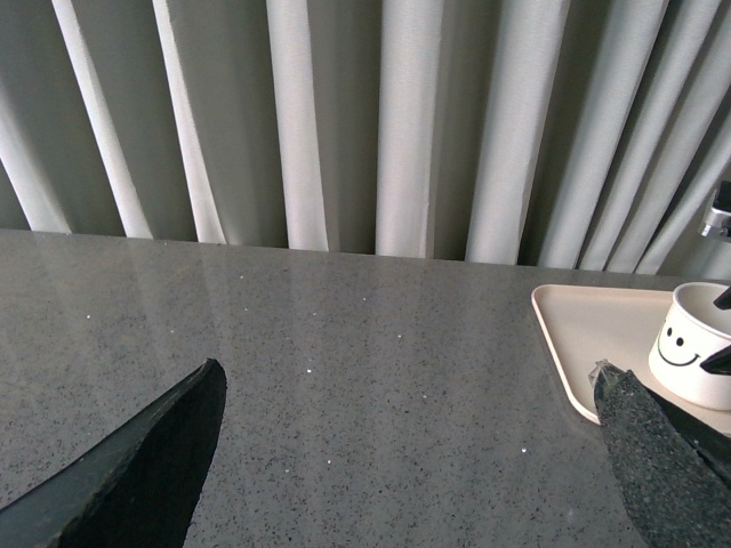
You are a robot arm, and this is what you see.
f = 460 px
Checking: how far is the point at (94,133) from my camera right now (centimeters)? -> It's roughly 66.2 cm from the lens.
If you measured straight from the point at (40,33) to the point at (380,335) with a ruler, what would you get (centimeters)? -> approx 58.8 cm
closer to camera: the point at (222,250) or the point at (320,87)? -> That's the point at (320,87).
What distance separates the point at (40,33) from the camera (centimeters)? -> Looks like 58.8 cm.
The point at (675,156) and the point at (113,375): which one is nearer to the camera? -> The point at (113,375).
